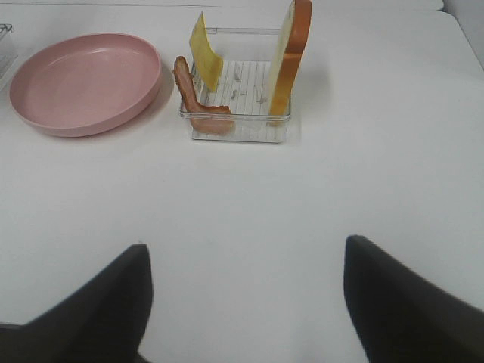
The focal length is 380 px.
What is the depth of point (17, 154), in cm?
47.3
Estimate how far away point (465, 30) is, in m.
0.61
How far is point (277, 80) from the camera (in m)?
0.44
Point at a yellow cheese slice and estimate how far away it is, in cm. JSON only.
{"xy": [209, 63], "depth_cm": 54.2}
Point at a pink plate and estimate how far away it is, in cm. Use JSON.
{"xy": [88, 83], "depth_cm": 54.7}
